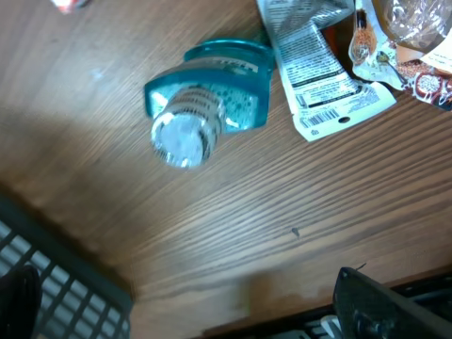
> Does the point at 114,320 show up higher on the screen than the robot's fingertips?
no
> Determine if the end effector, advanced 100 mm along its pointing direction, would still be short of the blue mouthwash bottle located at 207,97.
no
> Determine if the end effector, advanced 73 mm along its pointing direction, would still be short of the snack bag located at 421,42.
yes
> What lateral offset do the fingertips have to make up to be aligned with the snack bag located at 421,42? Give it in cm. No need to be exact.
right 16
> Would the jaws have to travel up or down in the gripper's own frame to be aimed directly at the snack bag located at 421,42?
up
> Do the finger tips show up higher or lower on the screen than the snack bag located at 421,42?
lower
